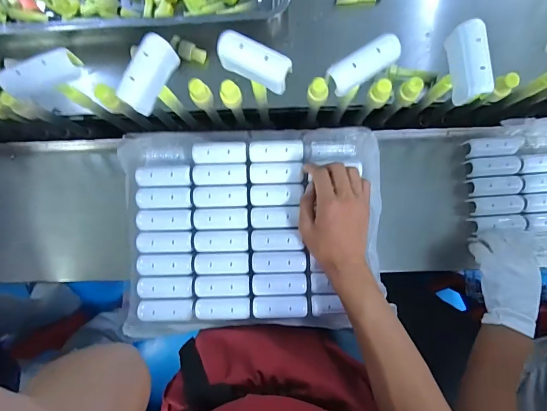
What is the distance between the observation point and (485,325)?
19.25 inches

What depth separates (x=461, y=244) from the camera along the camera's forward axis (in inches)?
24.16

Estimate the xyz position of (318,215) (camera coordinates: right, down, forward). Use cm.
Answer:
(5.8, 1.3, 46.3)

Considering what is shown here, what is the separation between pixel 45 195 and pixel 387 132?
2.005ft

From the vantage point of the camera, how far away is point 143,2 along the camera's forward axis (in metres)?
0.675

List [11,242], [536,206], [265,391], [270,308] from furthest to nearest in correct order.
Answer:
[11,242]
[536,206]
[270,308]
[265,391]

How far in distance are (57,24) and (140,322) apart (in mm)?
543

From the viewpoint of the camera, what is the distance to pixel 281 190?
51.2 cm

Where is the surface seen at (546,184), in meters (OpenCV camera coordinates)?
(0.436, -0.033, 0.576)

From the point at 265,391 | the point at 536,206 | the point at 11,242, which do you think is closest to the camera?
the point at 265,391

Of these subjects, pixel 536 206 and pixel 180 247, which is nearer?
pixel 180 247

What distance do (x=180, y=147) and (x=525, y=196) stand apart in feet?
1.789

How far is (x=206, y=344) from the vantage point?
0.495 meters

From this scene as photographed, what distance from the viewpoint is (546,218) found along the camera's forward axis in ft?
1.864

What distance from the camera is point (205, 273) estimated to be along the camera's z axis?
509 mm

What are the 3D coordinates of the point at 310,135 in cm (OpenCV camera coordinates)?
(5.5, -10.2, 54.4)

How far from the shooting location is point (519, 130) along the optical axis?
0.611 m

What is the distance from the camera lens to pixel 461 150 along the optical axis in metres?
0.603

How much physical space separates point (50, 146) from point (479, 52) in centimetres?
65.7

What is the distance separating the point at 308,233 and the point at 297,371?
169mm

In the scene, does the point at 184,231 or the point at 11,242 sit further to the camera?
the point at 11,242

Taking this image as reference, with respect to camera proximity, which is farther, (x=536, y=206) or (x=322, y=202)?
(x=536, y=206)

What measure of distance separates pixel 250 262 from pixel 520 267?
37.6cm
